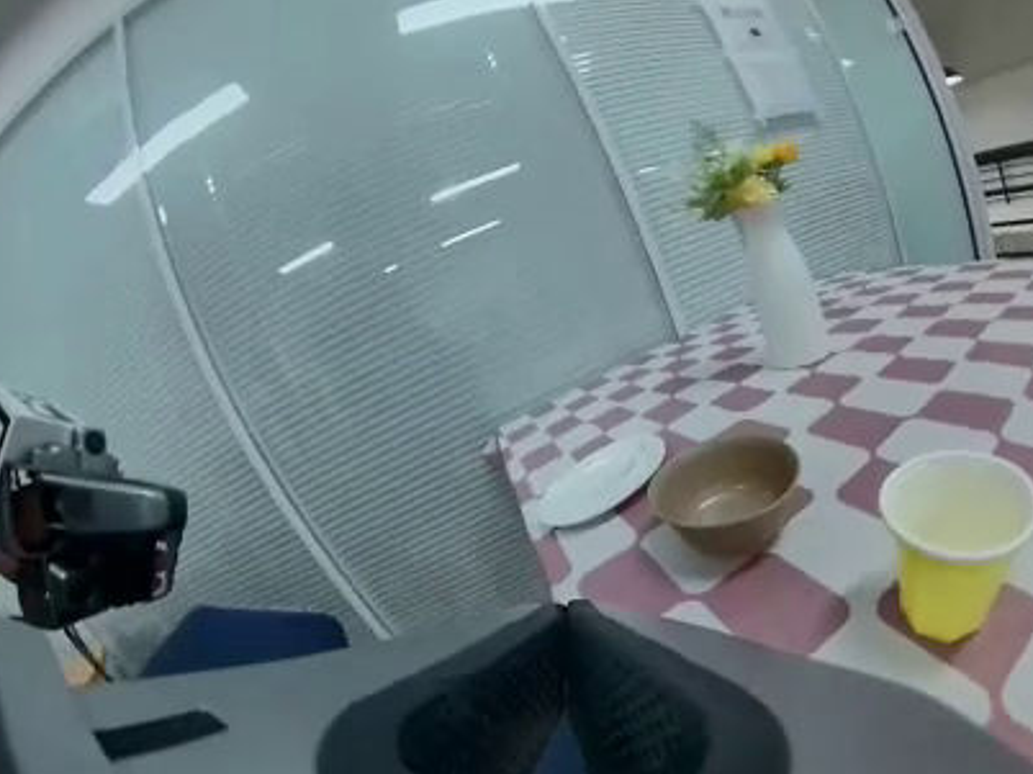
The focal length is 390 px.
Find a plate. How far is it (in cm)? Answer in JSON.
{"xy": [602, 474], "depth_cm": 47.9}
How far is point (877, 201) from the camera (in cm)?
118.3
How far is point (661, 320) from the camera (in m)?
1.032
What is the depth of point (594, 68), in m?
0.866
